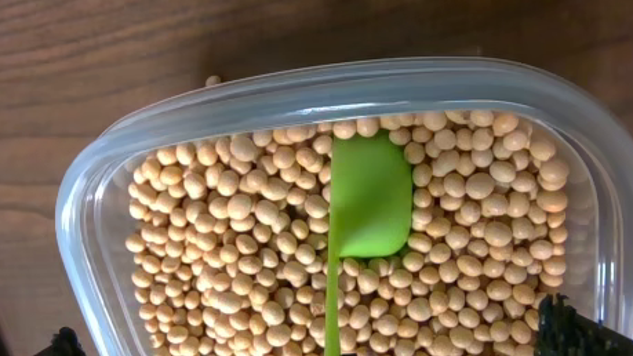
Q1. How far is point <44, 341> from where the picture was taken in meters?
A1. 0.259 m.

Q2. Camera-wise, point <236, 174> or point <208, 91>, which is closer?
A2. Point <208, 91>.

Q3. Find the depth of point <179, 50>. [meters]
A3. 0.184 m.

Q4. What's the distance to point <632, 144> from the camera position in meters?
A4. 0.094 m.

Q5. What depth would a depth sensor at the camera report for point <490, 233> in meters?
A5. 0.130 m.

Q6. Would you say point <403, 152> sits under 0.09 m away from the camera? Yes or no?
A6. No.

